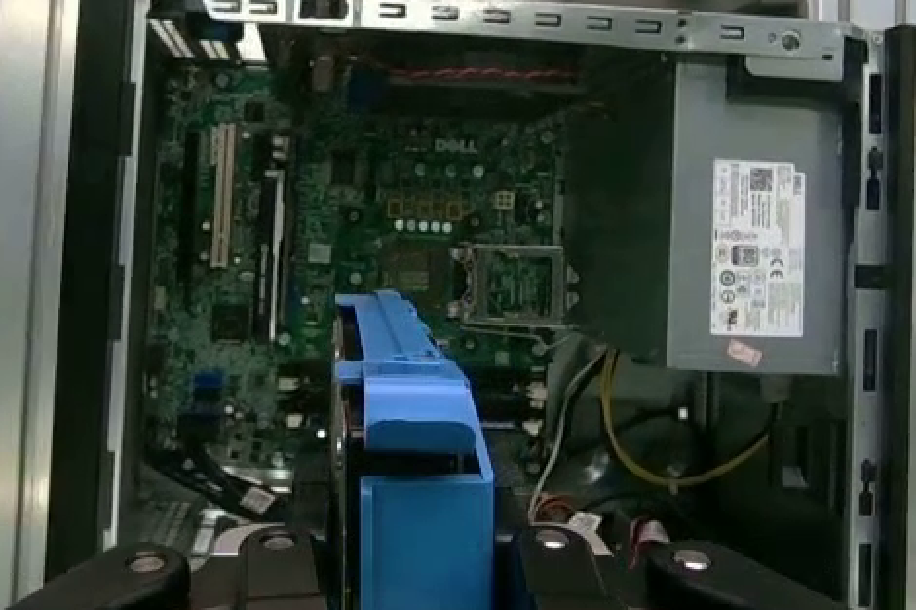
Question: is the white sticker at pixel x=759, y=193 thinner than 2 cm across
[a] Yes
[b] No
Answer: b

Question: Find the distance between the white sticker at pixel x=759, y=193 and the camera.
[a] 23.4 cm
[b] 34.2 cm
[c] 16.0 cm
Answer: b

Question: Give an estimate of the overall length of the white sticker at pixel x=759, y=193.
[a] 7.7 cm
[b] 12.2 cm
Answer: a

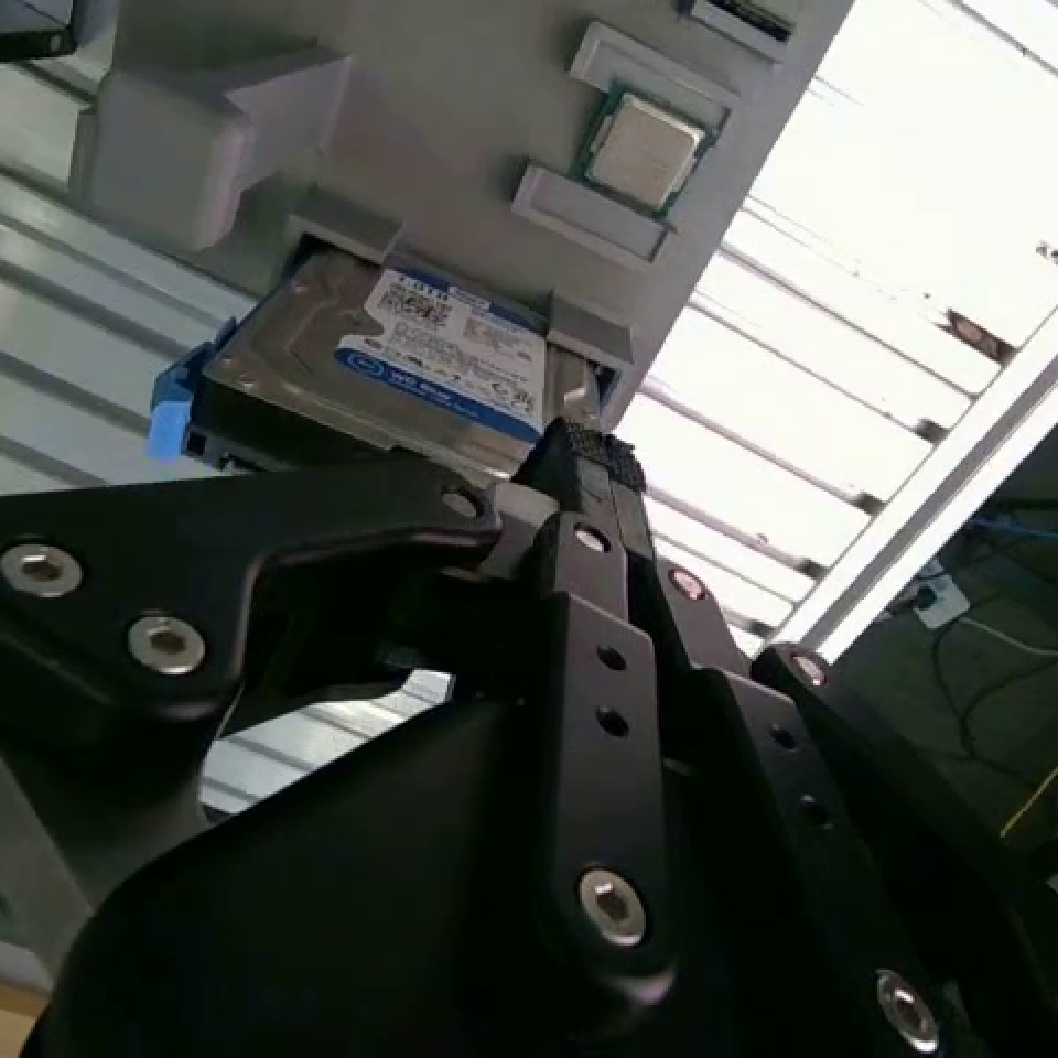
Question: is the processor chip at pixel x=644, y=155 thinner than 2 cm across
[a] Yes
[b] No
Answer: b

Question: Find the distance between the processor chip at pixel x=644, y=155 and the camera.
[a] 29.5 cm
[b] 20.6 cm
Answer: a

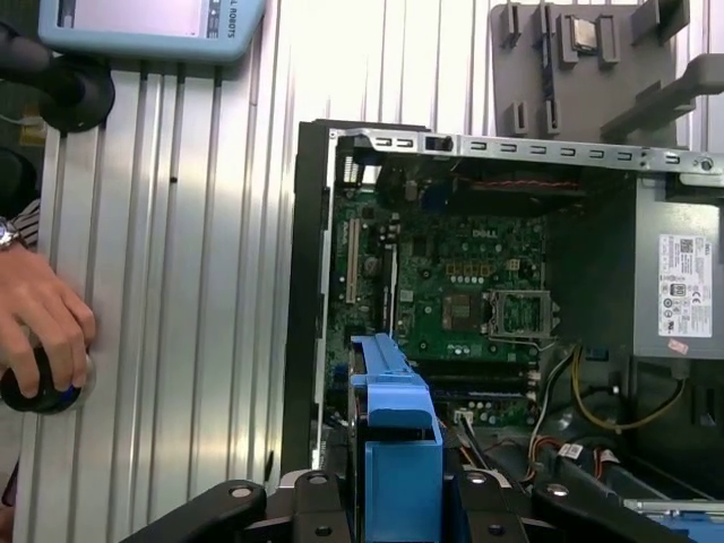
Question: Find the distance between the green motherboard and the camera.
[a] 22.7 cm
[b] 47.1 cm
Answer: b

